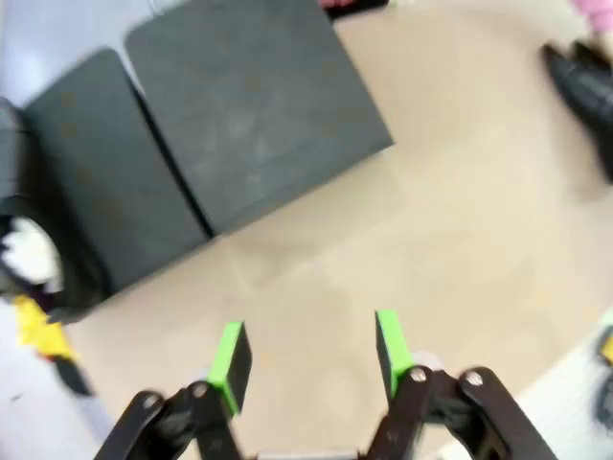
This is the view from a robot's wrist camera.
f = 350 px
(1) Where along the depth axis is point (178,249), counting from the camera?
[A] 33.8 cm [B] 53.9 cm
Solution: [A] 33.8 cm
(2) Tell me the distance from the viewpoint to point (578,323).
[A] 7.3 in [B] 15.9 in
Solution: [B] 15.9 in
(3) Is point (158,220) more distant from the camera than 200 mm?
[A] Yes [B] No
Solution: [A] Yes
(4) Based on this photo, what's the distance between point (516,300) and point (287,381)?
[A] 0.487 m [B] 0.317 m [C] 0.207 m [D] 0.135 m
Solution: [B] 0.317 m
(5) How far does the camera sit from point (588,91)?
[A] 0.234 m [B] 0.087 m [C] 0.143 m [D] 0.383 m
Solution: [D] 0.383 m
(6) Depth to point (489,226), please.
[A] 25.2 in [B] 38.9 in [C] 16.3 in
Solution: [C] 16.3 in
